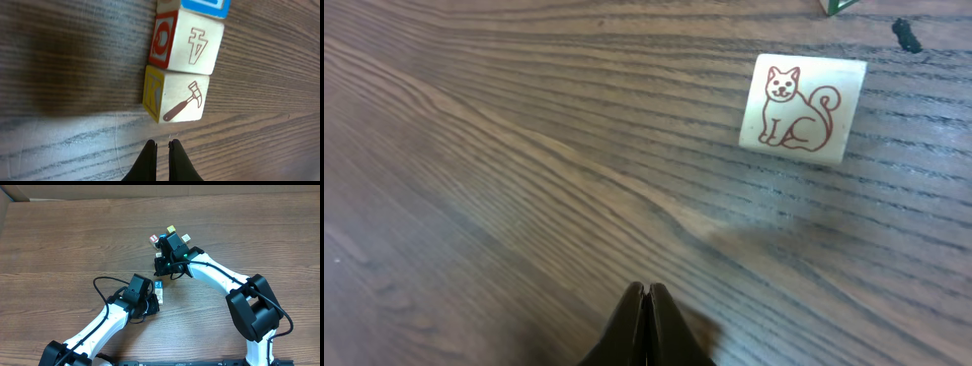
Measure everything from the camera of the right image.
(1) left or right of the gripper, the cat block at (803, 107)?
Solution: right
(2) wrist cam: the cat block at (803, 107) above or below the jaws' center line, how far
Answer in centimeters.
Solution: up by 5.1
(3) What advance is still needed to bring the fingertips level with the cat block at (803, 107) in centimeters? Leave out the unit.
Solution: 2.5
